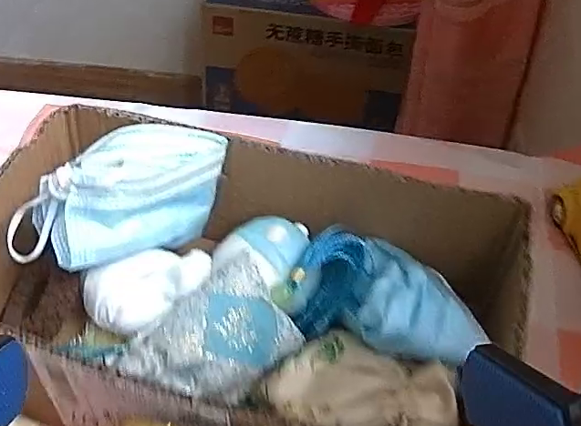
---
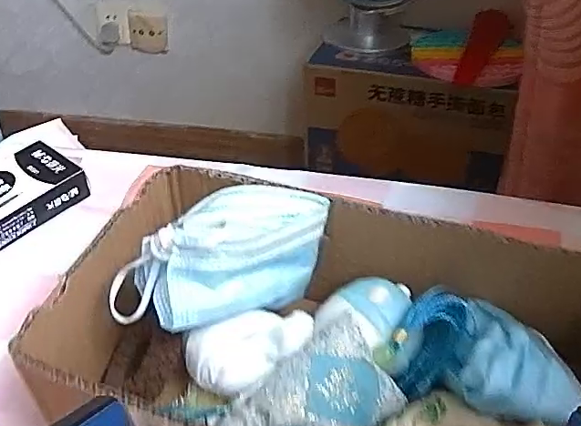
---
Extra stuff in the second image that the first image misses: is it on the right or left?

Left.

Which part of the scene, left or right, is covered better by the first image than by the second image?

Right.

